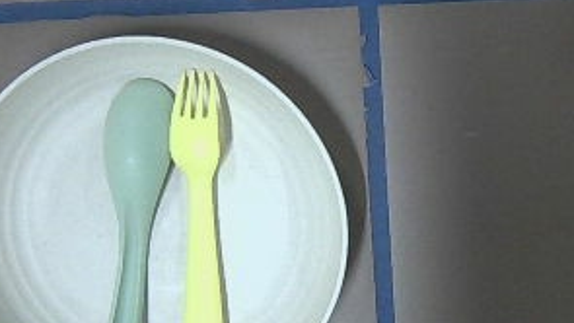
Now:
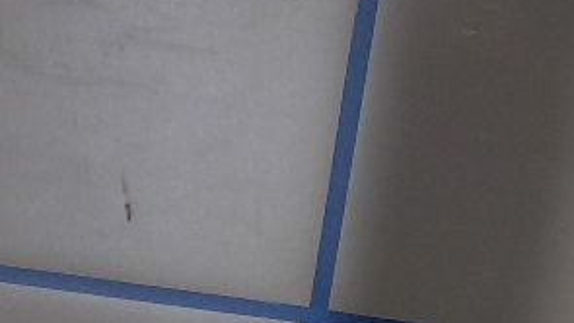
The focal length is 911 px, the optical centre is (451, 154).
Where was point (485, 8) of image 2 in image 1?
[480, 110]
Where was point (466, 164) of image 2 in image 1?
[496, 255]
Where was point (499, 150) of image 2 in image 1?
[524, 236]
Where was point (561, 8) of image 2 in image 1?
[549, 94]
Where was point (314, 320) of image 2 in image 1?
out of view
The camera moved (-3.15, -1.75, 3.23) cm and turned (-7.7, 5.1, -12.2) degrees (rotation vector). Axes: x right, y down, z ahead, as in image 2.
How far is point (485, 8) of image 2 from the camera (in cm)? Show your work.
Match in image 1: (480, 110)
Lens distortion: small
With the camera's turn undone = (480, 110) rotated by (7.7, -5.1, 12.2) degrees = (421, -15)
Parallax in x = 421 - 485 = -64 px
Pixels from centre = 421 - 451 = -30 px
Depth = (focal length × move right - pixels from centre × move ahead) / parallax = (911 × (-3.15) - (-30) × 3.23) / (-64) = (-2869.65 - (-96.9)) / (-64) = -2772.75 / (-64) = 43.3 cm
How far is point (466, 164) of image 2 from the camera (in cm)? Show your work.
Match in image 1: (496, 255)
Lens distortion: small
With the camera's turn undone = (496, 255) rotated by (7.7, -5.1, 12.2) degrees = (406, 132)
Parallax in x = 406 - 466 = -60 px
Pixels from centre = 406 - 451 = -45 px
Depth = (focal length × move right - pixels from centre × move ahead) / parallax = (911 × (-3.15) - (-45) × 3.23) / (-60) = (-2869.65 - (-145.35)) / (-60) = -2724.3 / (-60) = 45.4 cm
